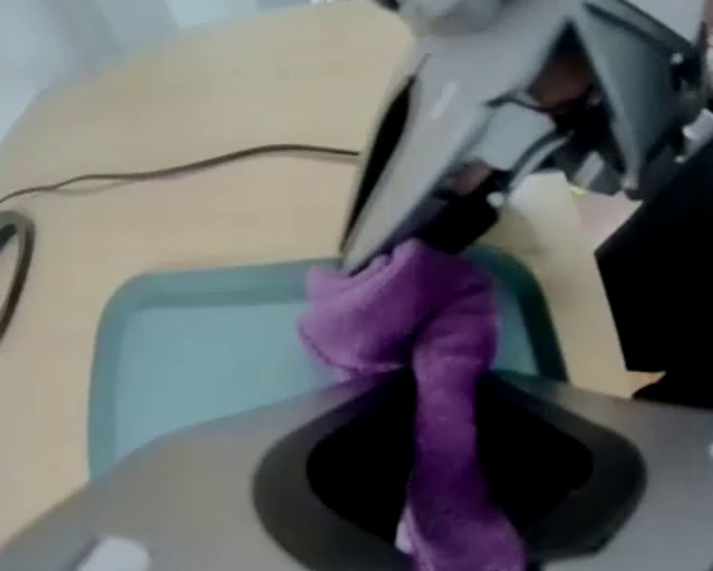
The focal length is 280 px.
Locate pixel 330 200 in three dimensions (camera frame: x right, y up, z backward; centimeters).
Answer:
(-1.7, 5.2, -17.1)

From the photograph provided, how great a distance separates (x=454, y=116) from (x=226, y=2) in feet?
4.225

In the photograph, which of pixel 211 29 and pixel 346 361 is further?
pixel 211 29

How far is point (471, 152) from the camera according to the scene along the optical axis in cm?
6.5

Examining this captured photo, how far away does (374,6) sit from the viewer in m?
0.262

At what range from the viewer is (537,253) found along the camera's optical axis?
133 mm

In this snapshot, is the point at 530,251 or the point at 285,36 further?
the point at 285,36

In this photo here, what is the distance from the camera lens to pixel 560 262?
129 mm

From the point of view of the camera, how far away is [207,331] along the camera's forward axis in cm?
14.9

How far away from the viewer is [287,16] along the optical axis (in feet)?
0.915

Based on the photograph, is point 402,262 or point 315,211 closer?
point 402,262

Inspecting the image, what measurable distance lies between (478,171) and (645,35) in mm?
58

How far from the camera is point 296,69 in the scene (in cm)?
22.4

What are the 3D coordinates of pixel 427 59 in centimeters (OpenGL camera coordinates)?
(1.8, 6.4, -6.3)

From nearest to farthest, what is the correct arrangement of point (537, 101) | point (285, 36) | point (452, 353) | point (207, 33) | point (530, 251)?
point (537, 101), point (452, 353), point (530, 251), point (285, 36), point (207, 33)

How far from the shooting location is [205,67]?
25.5 centimetres

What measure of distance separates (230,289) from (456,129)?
137 mm

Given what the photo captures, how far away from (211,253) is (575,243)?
21.7 centimetres

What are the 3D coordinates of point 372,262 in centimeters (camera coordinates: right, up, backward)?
(0.6, 0.9, -11.7)

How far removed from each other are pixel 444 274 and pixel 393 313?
27 mm

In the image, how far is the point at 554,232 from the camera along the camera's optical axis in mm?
134

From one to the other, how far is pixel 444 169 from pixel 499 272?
8.1cm

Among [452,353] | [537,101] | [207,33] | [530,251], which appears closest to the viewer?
[537,101]
